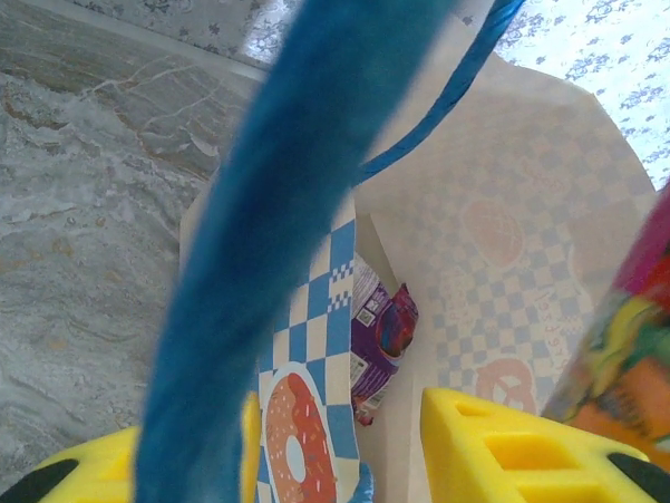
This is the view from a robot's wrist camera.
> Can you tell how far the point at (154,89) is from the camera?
16.3 inches
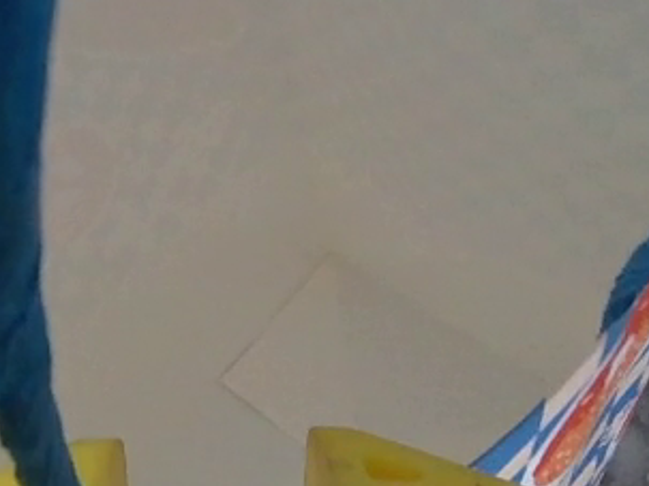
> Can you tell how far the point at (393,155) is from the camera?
13.4 inches
